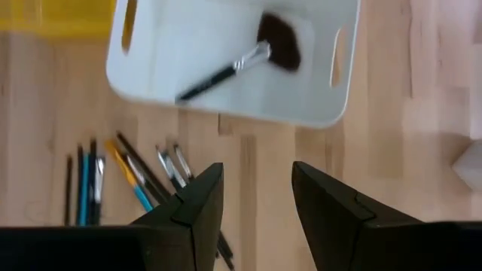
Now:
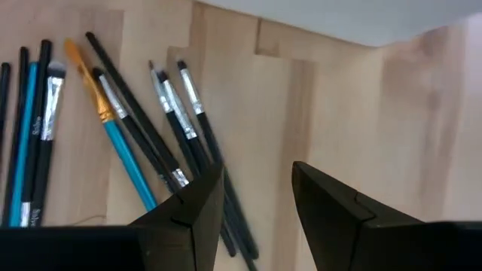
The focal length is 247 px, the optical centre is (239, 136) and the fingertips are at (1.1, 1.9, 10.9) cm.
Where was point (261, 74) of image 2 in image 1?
[224, 146]
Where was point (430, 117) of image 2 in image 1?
[327, 160]
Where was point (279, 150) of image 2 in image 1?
[238, 191]
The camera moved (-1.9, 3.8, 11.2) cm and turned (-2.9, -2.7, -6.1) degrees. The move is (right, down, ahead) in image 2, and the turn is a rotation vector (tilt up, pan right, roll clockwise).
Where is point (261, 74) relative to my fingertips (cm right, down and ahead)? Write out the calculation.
Same point in image 1: (224, 146)
Lens distortion: small
With the camera's turn undone = (224, 146) rotated by (2.9, 2.7, 6.1) degrees = (235, 132)
Shift in y = 132 - 74 = 58 px
Pixels from centre = 132 - 136 = -4 px
Depth = (focal length × move down - pixels from centre × move ahead) / shift = (247 × 3.8 - (-4) × 11.2) / 58 = (938.6 - (-44.8)) / 58 = 983.4 / 58 = 17.0 cm
Right of the camera = (x - centre x) × depth / focal length = (261 - 239) × 17.0 / 247 = 1.5 cm
Down from the camera = (y - centre y) × depth / focal length = (74 - 136) × 17.0 / 247 = -4.3 cm
Offset = (right, down, depth) - fingertips = (1.5, -4.3, 17.0) - (1.1, 1.9, 10.9) = (0.4, -6.2, 6.1) cm
Is that point where the fingertips would close? no
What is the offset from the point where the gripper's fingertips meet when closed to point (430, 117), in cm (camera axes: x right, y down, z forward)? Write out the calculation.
Same point in image 1: (327, 160)
Lens distortion: small
With the camera's turn undone = (327, 160) rotated by (2.9, 2.7, 6.1) degrees = (337, 158)
Shift in x = 337 - 430 = -93 px
Pixels from centre = 337 - 239 = 98 px
Depth = (focal length × move right - pixels from centre × move ahead) / shift = (247 × (-1.9) - 98 × 11.2) / (-93) = (-469.3 - 1097.6) / (-93) = -1566.9 / (-93) = 16.8 cm
Right of the camera ≈ 13.2 cm
Down from the camera ≈ -1.3 cm
Offset = (right, down, depth) - fingertips = (13.2, -1.3, 16.8) - (1.1, 1.9, 10.9) = (12.1, -3.2, 5.9) cm
Is that point where the fingertips would close? no
